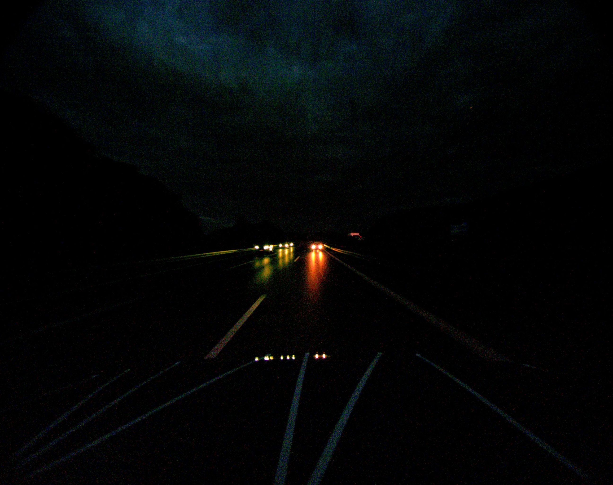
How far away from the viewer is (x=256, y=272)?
12249mm

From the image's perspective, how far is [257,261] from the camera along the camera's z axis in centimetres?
1881

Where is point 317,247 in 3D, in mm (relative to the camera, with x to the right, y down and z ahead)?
(1944, 487, 42289)

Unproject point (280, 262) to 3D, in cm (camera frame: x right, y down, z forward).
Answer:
(-221, 143, 1757)

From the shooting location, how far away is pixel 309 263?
16.7 m

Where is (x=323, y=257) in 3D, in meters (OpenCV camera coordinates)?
(1.69, 1.31, 22.80)

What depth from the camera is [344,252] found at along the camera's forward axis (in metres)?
21.4

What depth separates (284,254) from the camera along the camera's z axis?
28540 millimetres

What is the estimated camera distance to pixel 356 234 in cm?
6969

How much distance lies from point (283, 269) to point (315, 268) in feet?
6.49

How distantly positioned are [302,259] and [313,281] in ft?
36.7

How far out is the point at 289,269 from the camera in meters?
13.4

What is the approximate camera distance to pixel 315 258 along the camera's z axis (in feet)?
68.5

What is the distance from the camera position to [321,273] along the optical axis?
11.3 meters

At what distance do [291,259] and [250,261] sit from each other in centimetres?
376
